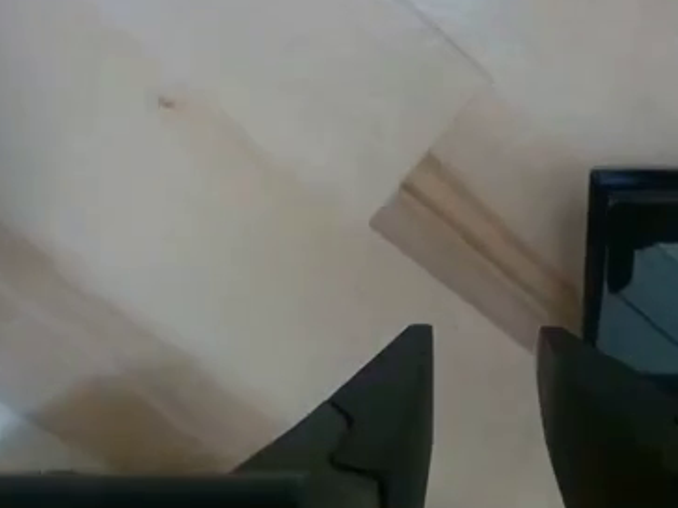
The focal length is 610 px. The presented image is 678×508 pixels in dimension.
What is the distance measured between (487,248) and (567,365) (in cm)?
5.8

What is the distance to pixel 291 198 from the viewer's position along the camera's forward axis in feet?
0.466

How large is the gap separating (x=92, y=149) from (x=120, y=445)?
0.245 ft

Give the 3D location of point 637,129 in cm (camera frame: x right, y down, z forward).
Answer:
(6.8, -2.8, 12.9)

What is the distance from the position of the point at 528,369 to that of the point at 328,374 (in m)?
0.050

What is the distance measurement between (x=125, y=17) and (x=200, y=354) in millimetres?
78

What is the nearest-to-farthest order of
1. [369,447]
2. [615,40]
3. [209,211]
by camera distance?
[369,447] < [615,40] < [209,211]

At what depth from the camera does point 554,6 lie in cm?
12.5

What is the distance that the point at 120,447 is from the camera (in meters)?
0.163

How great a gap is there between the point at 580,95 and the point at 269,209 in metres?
0.075

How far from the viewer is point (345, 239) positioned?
0.143 meters

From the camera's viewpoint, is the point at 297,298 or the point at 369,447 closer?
the point at 369,447

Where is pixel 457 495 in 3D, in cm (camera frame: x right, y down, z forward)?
(3.1, 6.4, 15.6)

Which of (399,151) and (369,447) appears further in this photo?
(399,151)

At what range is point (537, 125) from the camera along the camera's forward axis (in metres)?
0.131

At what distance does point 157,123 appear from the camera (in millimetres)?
141

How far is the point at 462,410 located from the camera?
15.0cm

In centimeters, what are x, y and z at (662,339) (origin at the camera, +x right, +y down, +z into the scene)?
(7.7, 2.1, 13.5)

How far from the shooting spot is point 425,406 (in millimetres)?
84

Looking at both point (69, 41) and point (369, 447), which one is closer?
point (369, 447)

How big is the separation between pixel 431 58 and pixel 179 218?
2.68 inches

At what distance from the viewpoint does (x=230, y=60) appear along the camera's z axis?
0.136 metres

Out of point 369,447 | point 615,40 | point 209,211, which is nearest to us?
point 369,447
